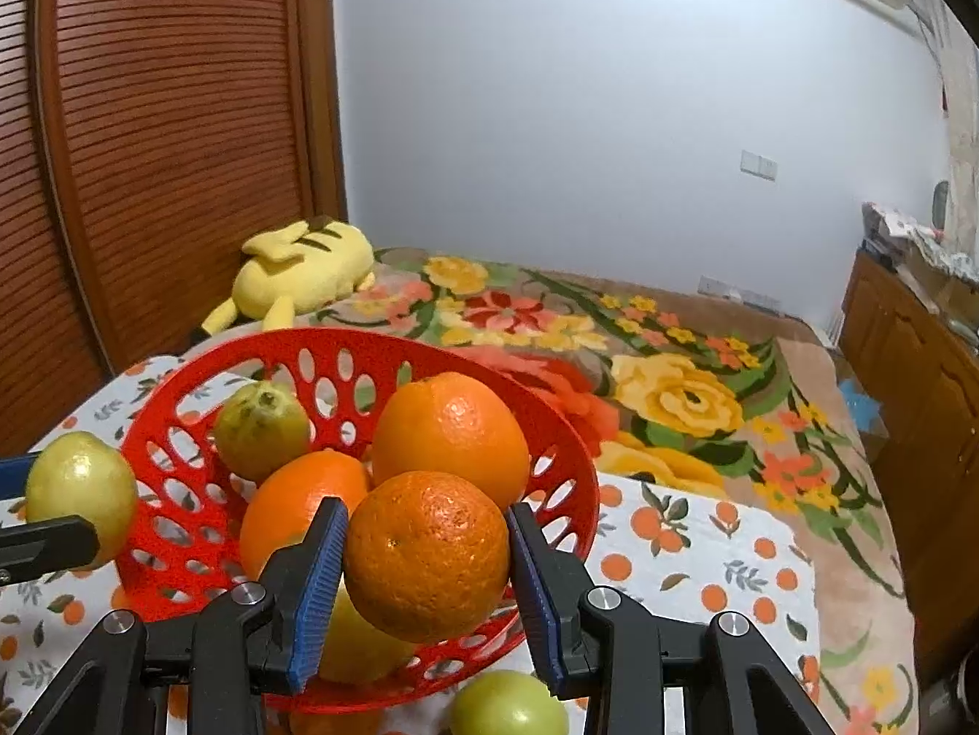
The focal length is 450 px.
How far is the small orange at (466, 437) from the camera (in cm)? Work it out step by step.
Real span ~ 7.4 cm
Opposite edges: (378, 421), (528, 449)
Span in pixels = sqrt((528 - 378)**2 + (449 - 421)**2) = 153 px
Depth = focal length * real span / span in pixels = 450 * 7.4 / 153 = 21.8 cm
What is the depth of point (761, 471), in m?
0.63
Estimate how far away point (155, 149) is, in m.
0.69
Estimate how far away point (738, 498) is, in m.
0.59
